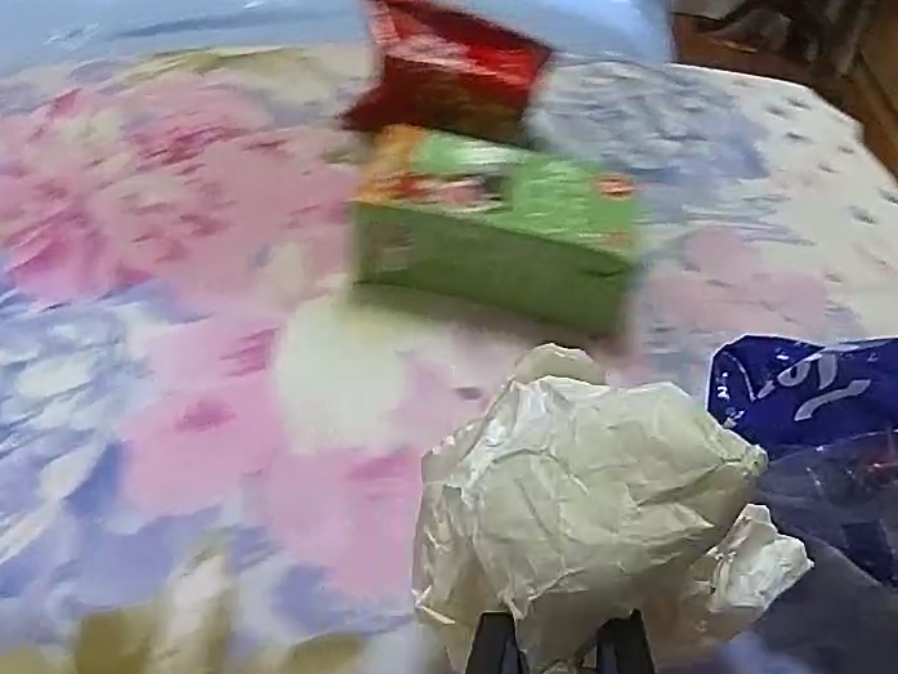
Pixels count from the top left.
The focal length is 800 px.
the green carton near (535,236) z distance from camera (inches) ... 8.8
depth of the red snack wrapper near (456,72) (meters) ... 0.255
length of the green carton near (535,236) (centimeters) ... 8.3
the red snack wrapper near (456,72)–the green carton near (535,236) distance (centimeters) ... 8.1
